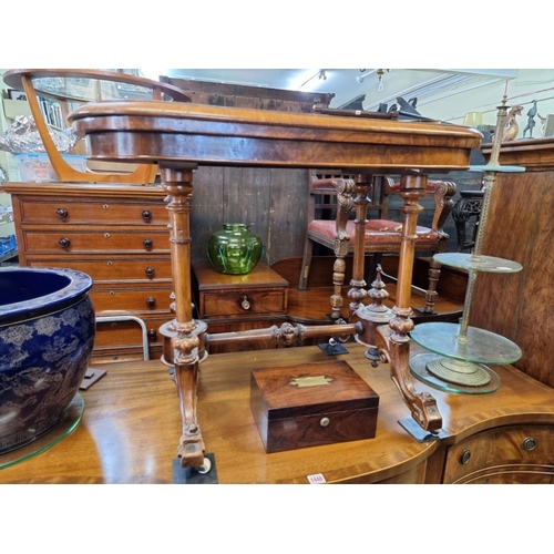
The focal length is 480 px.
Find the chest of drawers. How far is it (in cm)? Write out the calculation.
Position in the image: (104, 254)
Opposite edges: (49, 183), (162, 340)
Size in the image = √((162 − 49)² + (340 − 183)²) = 193 px
Real size ≈ 63.4 cm
Distance = focal length × real size / size in the image = 480 × 63.4 / 193 = 157.7 cm
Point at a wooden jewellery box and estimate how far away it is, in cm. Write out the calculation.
Position in the image: (311, 406)
Opposite edges: (250, 404), (378, 406)
Size in the image = √((378 − 250)² + (406 − 404)²) = 128 px
Real size ≈ 29.0 cm
Distance = focal length × real size / size in the image = 480 × 29.0 / 128 = 108.8 cm
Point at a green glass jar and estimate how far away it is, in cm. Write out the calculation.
Position in the image: (234, 249)
Opposite edges: (206, 249), (263, 248)
Size in the image = √((263 − 206)² + (249 − 248)²) = 57 px
Real size ≈ 22.1 cm
Distance = focal length × real size / size in the image = 480 × 22.1 / 57 = 186.1 cm
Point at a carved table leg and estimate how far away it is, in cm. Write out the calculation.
Position in the image: (182, 307)
Opposite edges: (175, 165), (191, 464)
Size in the image = √((191 − 175)² + (464 − 165)²) = 299 px
Real size ≈ 64.2 cm
Distance = focal length × real size / size in the image = 480 × 64.2 / 299 = 103.1 cm
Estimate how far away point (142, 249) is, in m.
1.602
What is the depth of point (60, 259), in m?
1.529
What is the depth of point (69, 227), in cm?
151.4
